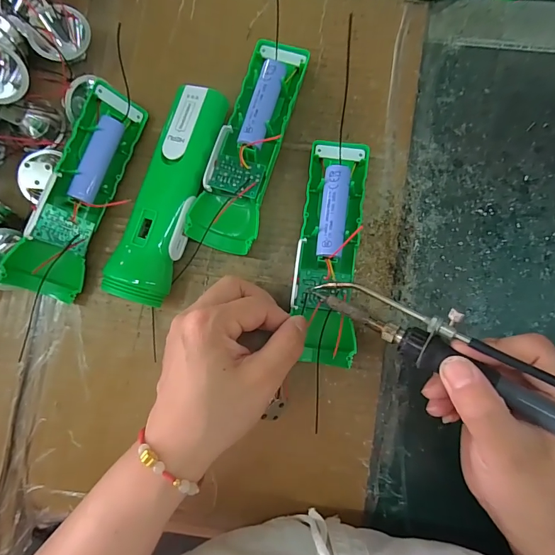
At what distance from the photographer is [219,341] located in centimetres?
20.3

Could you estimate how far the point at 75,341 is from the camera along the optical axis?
0.949ft

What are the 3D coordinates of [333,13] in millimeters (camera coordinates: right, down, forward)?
(43, -202, 293)

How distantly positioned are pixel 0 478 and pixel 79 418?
6.4 cm

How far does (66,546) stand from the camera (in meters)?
0.186

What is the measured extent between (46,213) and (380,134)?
0.813 ft

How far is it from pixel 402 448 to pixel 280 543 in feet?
0.366

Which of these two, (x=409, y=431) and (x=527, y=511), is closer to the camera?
(x=527, y=511)

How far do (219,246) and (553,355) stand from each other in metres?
0.212

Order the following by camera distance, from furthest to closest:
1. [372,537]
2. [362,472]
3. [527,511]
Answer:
[362,472]
[372,537]
[527,511]

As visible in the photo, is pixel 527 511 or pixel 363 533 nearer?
pixel 527 511

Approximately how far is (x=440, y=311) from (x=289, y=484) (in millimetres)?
170

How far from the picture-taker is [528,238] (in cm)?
28.2

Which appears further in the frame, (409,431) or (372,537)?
(409,431)

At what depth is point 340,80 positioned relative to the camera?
0.958 ft

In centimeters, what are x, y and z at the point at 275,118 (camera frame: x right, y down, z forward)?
(-0.2, -11.8, 28.2)

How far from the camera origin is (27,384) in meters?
0.280

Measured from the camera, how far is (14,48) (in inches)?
10.71

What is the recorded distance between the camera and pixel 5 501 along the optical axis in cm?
26.7

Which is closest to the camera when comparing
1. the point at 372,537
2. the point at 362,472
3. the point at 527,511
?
the point at 527,511

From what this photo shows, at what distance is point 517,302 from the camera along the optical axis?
0.920 ft

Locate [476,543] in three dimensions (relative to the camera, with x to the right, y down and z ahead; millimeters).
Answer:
(130, 174, 243)

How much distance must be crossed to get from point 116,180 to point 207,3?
0.159 m
